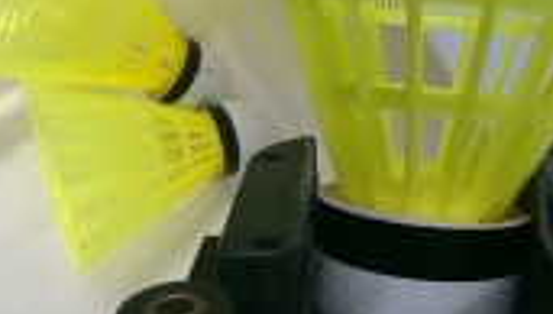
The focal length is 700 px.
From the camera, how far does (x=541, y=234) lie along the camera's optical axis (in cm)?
8.7

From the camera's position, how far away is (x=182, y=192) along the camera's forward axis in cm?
24.3

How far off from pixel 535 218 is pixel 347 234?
26mm

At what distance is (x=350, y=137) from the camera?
93mm

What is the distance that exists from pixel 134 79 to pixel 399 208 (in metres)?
0.180

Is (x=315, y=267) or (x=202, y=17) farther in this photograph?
(x=202, y=17)

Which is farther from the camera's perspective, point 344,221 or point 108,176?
point 108,176

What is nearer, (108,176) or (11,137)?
(108,176)

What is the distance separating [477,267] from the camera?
0.289 ft

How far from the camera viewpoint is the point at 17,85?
28.3 centimetres

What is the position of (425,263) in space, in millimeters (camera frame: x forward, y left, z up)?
(88, -19, -14)

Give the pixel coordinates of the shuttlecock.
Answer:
(454, 43)

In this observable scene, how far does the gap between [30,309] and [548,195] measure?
8.44 inches

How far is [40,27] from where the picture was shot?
9.44 inches

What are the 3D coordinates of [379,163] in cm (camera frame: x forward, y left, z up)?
(9.2, -1.4, -0.1)

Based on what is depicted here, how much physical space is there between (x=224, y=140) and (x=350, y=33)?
0.557ft

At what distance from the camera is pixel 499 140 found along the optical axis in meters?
0.087

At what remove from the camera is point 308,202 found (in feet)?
0.313
